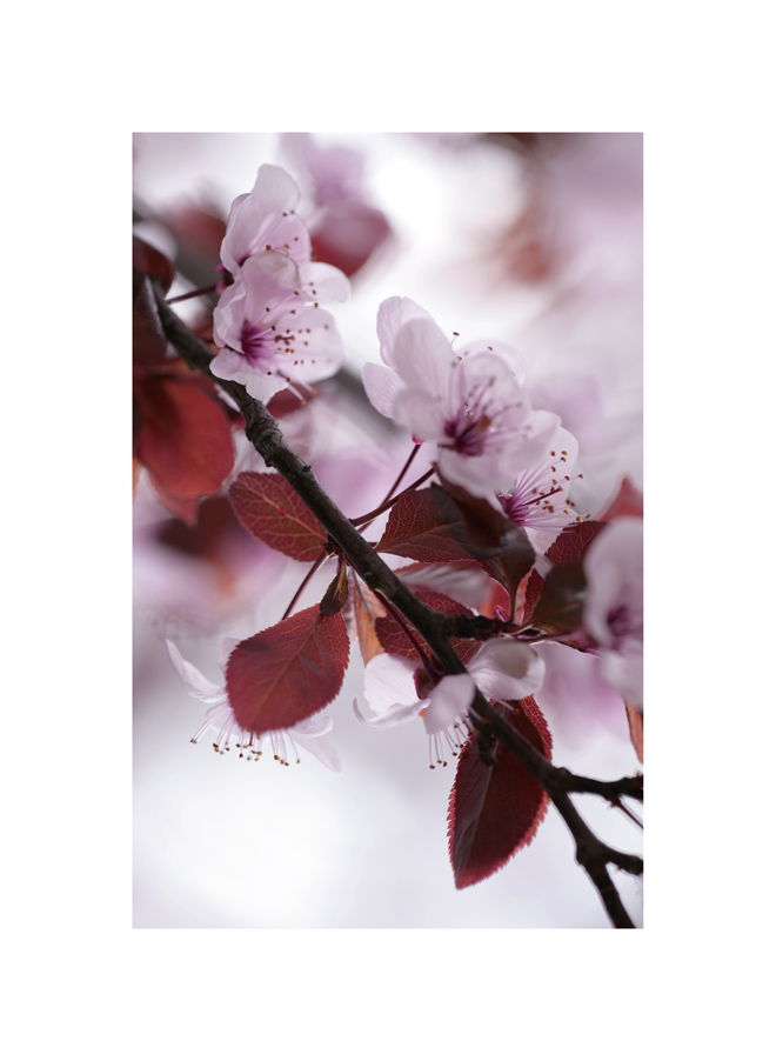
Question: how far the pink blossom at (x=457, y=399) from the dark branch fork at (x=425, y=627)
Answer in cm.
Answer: ~3 cm

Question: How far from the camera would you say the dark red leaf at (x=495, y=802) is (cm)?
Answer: ~20 cm

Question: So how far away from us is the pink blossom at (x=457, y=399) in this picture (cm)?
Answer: ~18 cm

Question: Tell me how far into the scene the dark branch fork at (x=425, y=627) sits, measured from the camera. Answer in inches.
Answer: ~7 in

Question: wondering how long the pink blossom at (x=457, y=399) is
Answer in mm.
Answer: ~29 mm

